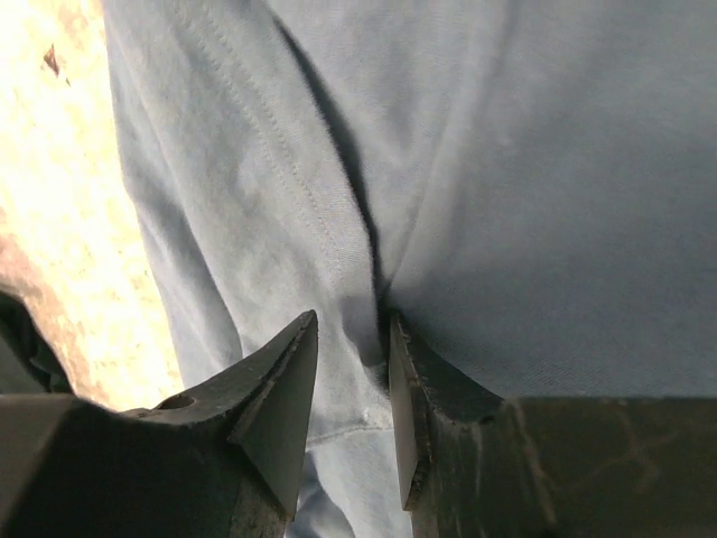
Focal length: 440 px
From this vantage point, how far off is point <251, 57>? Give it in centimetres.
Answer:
12.7 centimetres
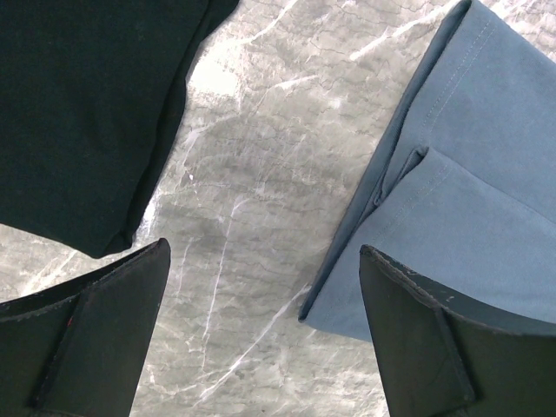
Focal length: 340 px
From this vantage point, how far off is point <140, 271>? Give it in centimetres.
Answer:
11.9 centimetres
